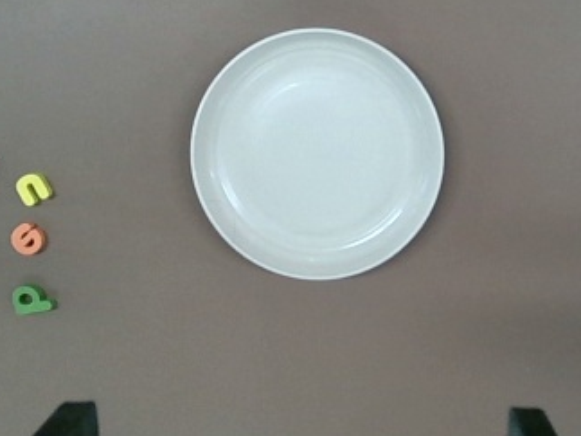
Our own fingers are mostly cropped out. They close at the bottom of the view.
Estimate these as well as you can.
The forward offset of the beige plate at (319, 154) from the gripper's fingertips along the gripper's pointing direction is 40 cm.
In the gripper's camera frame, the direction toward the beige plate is up.
